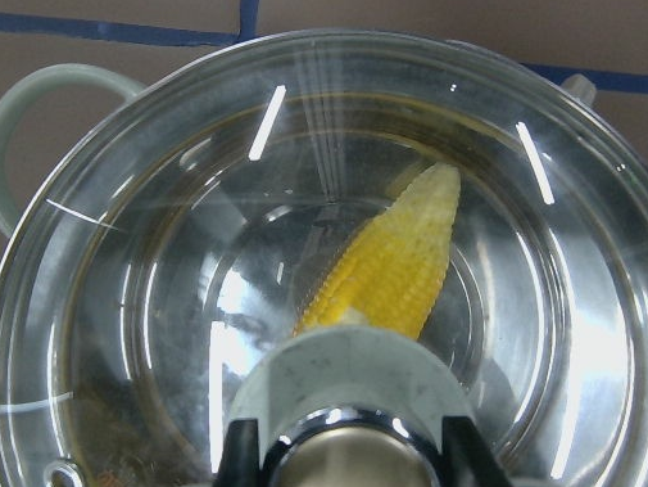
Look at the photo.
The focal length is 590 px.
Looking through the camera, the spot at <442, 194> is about 24 cm away.
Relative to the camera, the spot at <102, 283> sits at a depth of 22 cm.
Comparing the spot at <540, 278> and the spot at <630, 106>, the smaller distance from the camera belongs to the spot at <540, 278>.
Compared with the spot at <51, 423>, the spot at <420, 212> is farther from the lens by 3 cm.
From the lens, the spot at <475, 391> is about 27 cm away.
